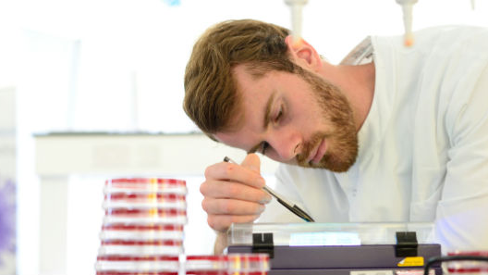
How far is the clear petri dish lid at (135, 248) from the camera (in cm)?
120.2
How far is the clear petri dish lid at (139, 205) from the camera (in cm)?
121.3
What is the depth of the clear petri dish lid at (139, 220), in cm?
120.8
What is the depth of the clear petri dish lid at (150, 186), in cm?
121.8
